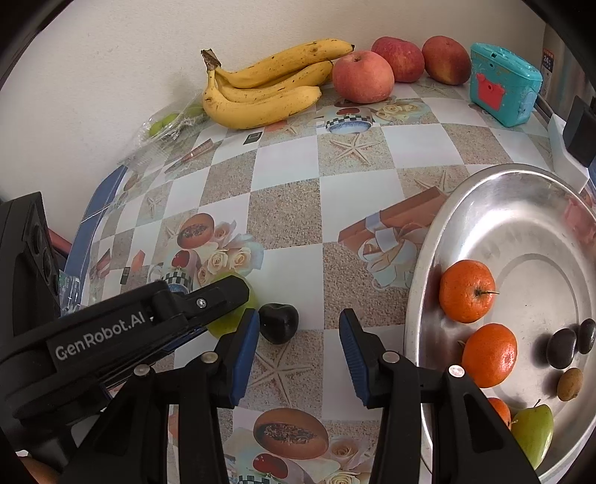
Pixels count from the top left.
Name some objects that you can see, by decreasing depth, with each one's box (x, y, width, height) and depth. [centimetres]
clear plastic bag: [118, 93, 91, 80]; 27.0 cm
yellow banana bunch: [203, 66, 118, 63]; 22.9 cm
yellow banana bunch: [215, 61, 118, 41]; 22.5 cm
brown oval fruit: [177, 213, 38, 36]; 21.9 cm
green apple: [207, 272, 52, 67]; 13.5 cm
black oval fruit: [259, 303, 40, 42]; 13.5 cm
brown oval fruit: [253, 408, 76, 51]; 12.1 cm
brown oval fruit: [439, 260, 58, 64]; 9.5 cm

